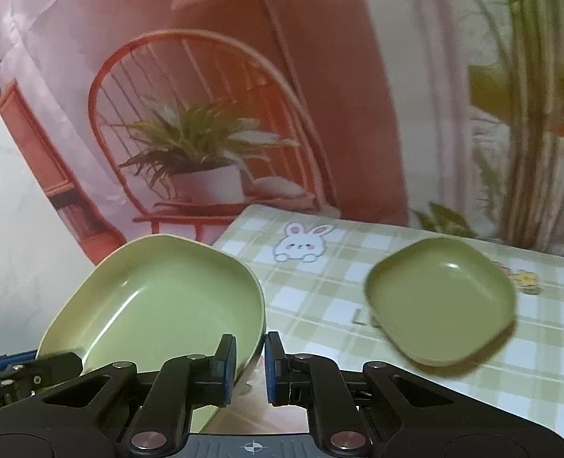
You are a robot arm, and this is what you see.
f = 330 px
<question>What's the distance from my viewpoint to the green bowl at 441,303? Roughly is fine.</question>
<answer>In this image, the depth of the green bowl at 441,303 is roughly 13 inches.</answer>
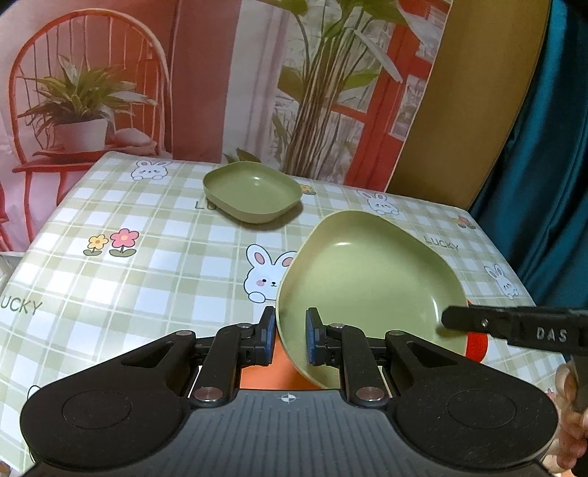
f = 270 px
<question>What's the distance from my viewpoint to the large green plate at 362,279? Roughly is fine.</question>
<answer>In this image, the depth of the large green plate at 362,279 is roughly 8 inches.</answer>
